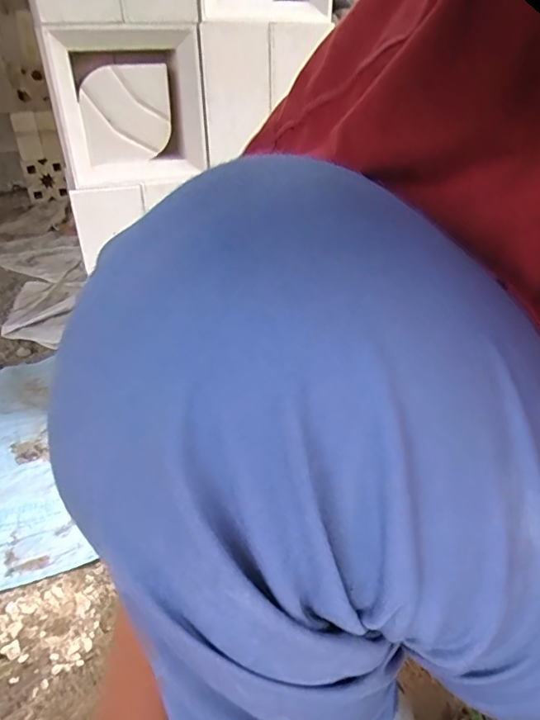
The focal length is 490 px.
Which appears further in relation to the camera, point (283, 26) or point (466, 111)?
point (283, 26)

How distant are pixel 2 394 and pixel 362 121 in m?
1.003

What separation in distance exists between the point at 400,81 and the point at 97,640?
641 millimetres

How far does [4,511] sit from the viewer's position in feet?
2.363

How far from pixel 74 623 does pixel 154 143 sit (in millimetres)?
682

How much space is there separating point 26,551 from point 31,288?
0.943m

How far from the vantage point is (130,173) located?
0.745 metres

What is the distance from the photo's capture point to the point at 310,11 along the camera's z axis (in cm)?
75.7

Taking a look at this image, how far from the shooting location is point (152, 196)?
0.778m

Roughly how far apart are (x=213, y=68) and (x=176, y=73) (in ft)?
0.191

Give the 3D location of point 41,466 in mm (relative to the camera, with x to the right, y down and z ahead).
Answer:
(-377, 177, 807)

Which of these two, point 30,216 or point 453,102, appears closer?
point 453,102

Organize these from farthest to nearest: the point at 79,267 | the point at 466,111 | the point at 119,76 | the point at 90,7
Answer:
the point at 79,267 → the point at 119,76 → the point at 90,7 → the point at 466,111

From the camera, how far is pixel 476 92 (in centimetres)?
15.2

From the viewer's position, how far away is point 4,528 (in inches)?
27.67

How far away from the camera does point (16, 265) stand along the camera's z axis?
164.3 cm

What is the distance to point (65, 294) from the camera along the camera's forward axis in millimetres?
1414

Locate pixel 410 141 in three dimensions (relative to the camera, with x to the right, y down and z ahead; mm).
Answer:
(46, -72, 161)

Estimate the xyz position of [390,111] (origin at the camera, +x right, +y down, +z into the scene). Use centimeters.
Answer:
(4.0, -8.1, 16.0)

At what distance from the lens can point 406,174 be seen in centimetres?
16.7

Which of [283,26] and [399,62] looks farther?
[283,26]

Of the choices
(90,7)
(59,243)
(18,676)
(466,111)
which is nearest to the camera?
(466,111)

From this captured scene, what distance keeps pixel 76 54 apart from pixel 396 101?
2.338 feet
